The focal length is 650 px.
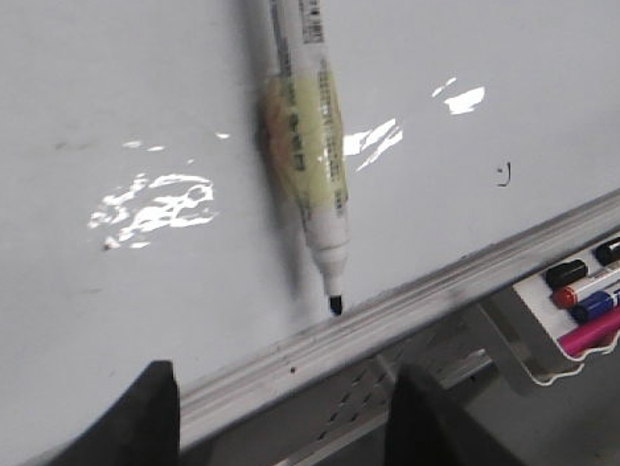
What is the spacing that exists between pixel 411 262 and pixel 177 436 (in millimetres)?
193

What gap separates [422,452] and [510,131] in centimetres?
23.7

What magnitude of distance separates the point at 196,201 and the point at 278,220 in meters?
0.033

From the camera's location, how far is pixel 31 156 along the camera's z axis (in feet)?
0.641

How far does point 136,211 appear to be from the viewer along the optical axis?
8.41 inches

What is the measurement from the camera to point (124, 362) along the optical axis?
0.215 meters

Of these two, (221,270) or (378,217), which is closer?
(221,270)

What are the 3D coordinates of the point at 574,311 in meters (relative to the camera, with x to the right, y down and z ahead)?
(0.202, 0.060, 0.511)

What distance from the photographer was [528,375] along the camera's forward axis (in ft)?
1.640

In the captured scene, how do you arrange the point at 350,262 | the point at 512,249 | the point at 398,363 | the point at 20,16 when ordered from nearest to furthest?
the point at 20,16 → the point at 350,262 → the point at 512,249 → the point at 398,363

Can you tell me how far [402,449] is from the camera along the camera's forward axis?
0.100m

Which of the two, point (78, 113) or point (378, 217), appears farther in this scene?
point (378, 217)

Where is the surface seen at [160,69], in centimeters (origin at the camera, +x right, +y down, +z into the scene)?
(-5.0, -5.4, 21.4)

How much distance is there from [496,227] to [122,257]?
17.1 centimetres

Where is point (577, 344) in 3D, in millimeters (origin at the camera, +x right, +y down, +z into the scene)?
(193, 81, 482)

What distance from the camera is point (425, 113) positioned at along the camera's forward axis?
0.902 ft

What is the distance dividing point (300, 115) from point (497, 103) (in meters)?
0.123

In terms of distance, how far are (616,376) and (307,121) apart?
142.9 cm

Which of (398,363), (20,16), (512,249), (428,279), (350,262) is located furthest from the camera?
(398,363)

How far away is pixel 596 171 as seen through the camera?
13.18 inches

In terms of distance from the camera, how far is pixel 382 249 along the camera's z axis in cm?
26.7

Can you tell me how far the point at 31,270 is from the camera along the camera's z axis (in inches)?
7.78

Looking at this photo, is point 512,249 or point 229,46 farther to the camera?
point 512,249
